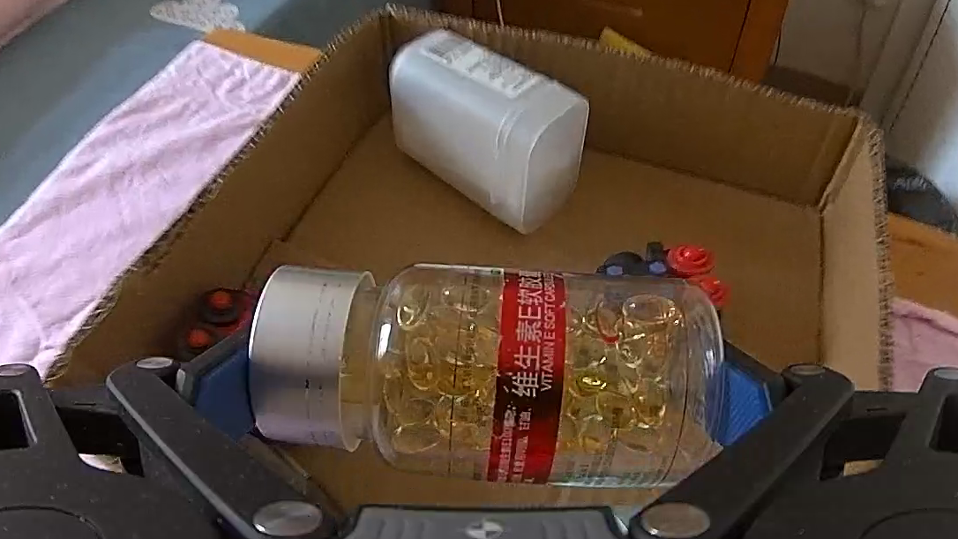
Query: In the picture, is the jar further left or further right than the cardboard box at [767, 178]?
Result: left
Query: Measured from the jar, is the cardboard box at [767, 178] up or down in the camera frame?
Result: up
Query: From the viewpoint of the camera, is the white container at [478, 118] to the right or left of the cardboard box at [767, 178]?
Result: left
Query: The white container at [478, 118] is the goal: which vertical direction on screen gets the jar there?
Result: up
